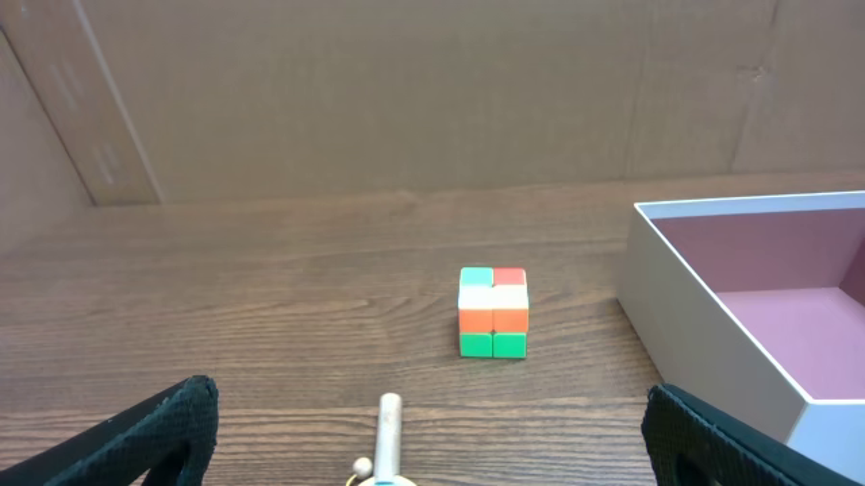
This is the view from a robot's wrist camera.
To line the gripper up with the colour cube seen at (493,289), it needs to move 0.043 metres right.
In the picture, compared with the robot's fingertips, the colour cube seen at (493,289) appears higher.
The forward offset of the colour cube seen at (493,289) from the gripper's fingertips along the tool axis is 0.204 metres.
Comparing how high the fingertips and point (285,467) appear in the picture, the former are higher.
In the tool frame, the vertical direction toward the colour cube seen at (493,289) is down.
